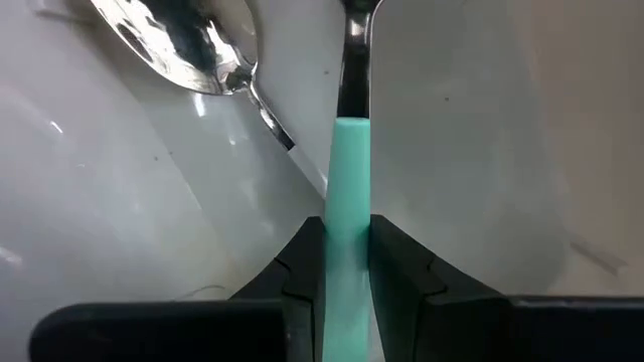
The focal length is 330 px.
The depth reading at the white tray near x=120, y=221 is 12 centimetres.
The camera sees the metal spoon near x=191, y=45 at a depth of 9 centimetres.
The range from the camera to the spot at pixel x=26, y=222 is 12 centimetres.
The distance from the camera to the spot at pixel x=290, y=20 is 10 centimetres.
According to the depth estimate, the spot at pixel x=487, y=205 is 12 centimetres from the camera.
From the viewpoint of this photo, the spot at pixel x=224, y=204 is 12 centimetres away.
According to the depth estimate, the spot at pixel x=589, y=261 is 13 centimetres from the camera.
